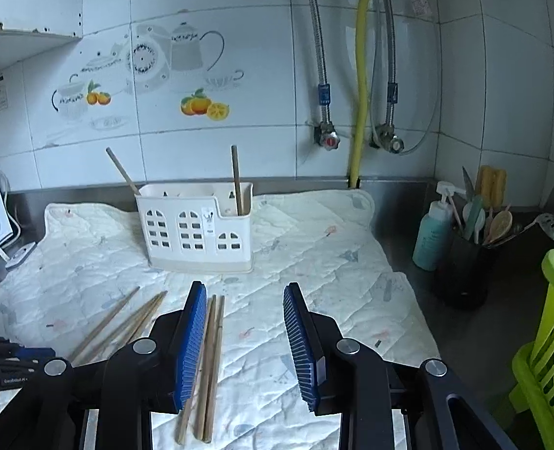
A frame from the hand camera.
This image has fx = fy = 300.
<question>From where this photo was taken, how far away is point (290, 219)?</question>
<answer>62.3 centimetres</answer>
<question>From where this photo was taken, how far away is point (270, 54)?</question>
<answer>51.3 centimetres</answer>
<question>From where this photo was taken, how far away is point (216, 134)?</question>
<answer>58.1 centimetres</answer>
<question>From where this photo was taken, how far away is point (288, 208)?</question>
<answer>61.3 centimetres</answer>
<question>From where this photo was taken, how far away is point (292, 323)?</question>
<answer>10.4 centimetres</answer>
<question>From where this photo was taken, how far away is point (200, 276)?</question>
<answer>49.5 centimetres</answer>
